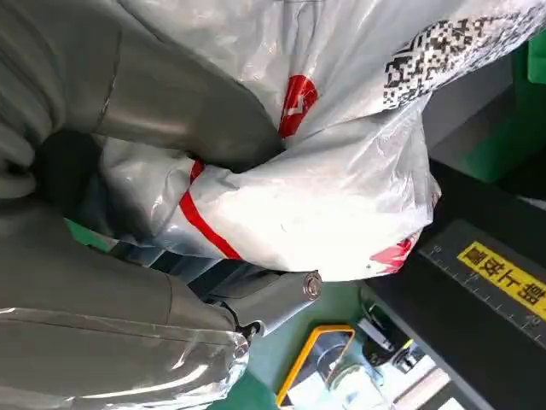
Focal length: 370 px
(1) distance from camera to point (434, 304)? Reply in plain English.
Solution: I'd estimate 29.1 centimetres.
(2) need distance point (334, 291) to point (434, 304)
Reply in plain English.
Solution: ~26.8 centimetres
(3) Now determine: point (301, 346) or point (525, 234), which is farther from the camera? Reply in plain English.
Solution: The more distant is point (301, 346).
(4) Point (432, 270) is how far from point (525, 234)? Reply in plain English.
Solution: About 8.2 centimetres.
(5) Check whether point (487, 342) lies at a greater depth than point (334, 291). True or false?
Solution: false
(6) the depth at point (432, 270)? Reply in plain English.
Solution: Roughly 31.2 centimetres from the viewpoint.
